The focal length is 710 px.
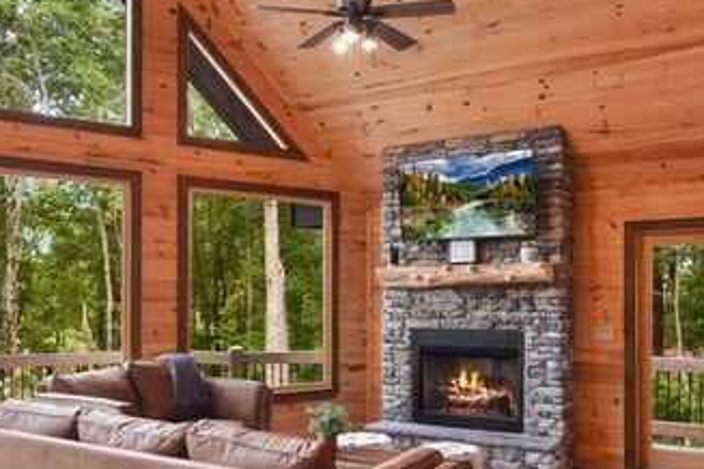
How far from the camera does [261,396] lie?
5467 millimetres

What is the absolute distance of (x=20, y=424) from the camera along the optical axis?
2954 millimetres

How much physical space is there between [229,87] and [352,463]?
4.31 m

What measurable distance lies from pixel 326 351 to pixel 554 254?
2437mm

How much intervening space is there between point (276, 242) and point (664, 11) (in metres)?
5.16

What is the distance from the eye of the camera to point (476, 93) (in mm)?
6101

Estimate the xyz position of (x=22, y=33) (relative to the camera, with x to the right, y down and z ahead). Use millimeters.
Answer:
(-2826, -1695, 6250)

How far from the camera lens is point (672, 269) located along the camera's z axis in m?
6.10

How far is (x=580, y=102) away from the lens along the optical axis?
229 inches

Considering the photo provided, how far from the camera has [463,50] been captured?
5.78 meters

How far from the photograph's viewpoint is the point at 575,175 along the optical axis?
20.8 feet

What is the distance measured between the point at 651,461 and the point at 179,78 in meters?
5.26

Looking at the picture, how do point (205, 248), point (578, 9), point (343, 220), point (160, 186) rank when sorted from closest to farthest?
point (578, 9) < point (160, 186) < point (343, 220) < point (205, 248)

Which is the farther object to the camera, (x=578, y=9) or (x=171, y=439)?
(x=578, y=9)

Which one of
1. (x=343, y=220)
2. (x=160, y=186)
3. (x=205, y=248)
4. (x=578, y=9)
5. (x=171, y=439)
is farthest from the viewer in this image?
(x=205, y=248)

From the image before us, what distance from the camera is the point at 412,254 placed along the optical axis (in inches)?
263

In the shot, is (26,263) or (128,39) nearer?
(128,39)

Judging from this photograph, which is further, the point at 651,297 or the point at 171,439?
the point at 651,297

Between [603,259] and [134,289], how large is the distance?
4026mm

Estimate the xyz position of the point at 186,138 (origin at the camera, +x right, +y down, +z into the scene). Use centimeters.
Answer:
(-147, -82, 639)

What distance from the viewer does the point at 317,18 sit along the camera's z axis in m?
6.17

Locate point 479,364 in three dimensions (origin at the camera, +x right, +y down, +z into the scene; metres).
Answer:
(1.15, 1.20, 6.39)

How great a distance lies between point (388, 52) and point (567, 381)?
3.13m
